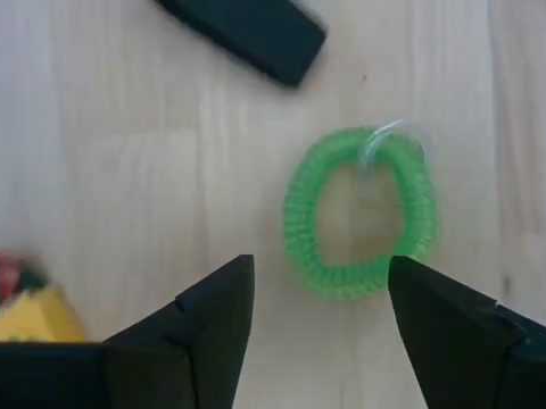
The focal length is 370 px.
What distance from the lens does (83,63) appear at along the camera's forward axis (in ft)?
0.400

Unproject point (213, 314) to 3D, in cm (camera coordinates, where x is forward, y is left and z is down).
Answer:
(6.9, 1.1, 2.0)

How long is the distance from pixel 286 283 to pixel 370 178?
0.042 metres

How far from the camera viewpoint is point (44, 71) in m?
0.123

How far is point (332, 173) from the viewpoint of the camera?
0.115 m

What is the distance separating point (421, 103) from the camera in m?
0.113

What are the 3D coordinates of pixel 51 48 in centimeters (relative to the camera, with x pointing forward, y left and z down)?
(12.3, 7.2, -5.1)

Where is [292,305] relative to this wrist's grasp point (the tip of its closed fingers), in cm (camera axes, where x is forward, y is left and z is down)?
(0.8, 0.8, 1.2)

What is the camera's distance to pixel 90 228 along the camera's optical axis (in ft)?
0.402

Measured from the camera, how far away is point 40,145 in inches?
4.87

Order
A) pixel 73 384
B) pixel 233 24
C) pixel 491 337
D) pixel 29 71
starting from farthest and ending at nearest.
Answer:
1. pixel 29 71
2. pixel 233 24
3. pixel 491 337
4. pixel 73 384

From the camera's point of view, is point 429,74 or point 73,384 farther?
point 429,74

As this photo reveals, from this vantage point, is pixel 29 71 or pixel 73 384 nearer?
pixel 73 384

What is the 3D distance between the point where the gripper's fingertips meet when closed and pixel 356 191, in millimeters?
28

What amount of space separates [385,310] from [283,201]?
0.047 m

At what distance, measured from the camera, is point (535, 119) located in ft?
0.361

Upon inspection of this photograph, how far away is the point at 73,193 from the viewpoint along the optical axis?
0.403 feet

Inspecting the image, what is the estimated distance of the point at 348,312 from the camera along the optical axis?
11.6cm

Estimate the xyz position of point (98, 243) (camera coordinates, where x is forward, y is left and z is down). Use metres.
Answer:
(0.122, 0.057, 0.013)

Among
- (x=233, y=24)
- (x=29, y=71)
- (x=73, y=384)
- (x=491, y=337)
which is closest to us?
(x=73, y=384)

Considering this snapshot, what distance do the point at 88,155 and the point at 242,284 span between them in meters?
0.072

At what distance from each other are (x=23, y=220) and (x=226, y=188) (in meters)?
0.069

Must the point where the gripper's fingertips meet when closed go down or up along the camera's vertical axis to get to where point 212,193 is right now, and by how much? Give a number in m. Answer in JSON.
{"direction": "up", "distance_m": 0.024}

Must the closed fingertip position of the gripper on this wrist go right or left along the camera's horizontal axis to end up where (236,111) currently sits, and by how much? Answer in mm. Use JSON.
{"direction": "left", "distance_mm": 26}

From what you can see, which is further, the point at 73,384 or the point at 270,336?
the point at 270,336

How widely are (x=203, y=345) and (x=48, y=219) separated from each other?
0.294 ft

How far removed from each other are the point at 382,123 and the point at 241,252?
6.0 centimetres
